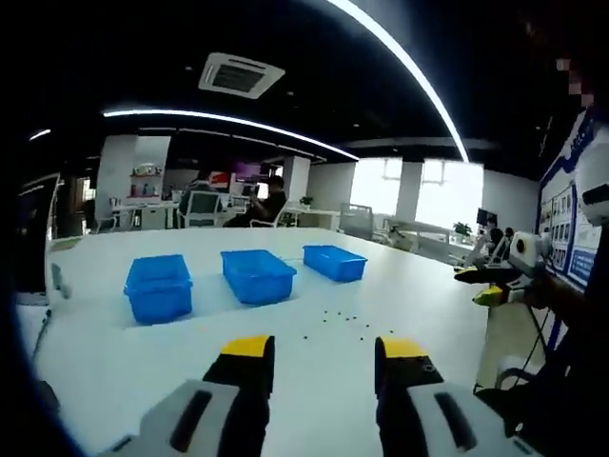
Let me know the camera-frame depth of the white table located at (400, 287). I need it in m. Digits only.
0.51
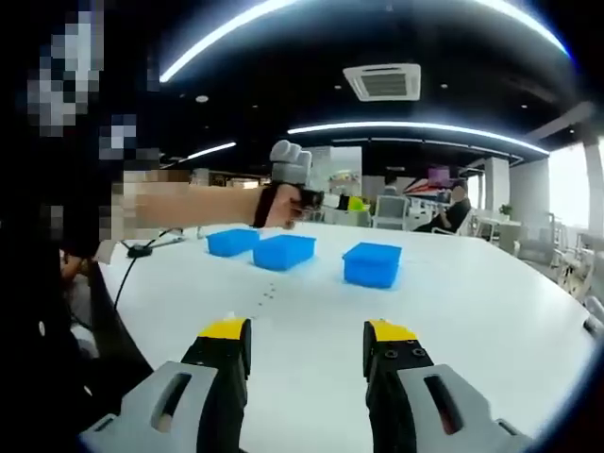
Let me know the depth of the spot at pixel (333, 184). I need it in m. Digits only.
4.41
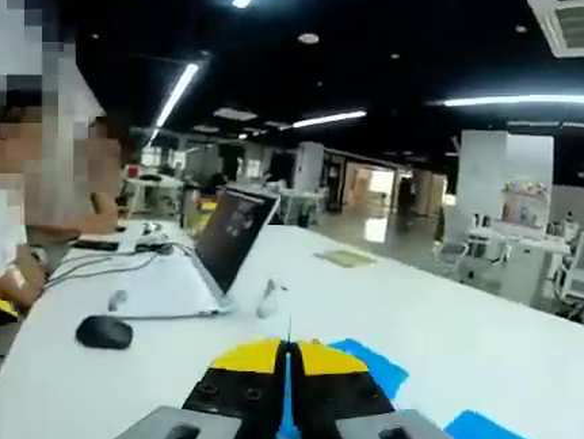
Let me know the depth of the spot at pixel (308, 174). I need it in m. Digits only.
4.89
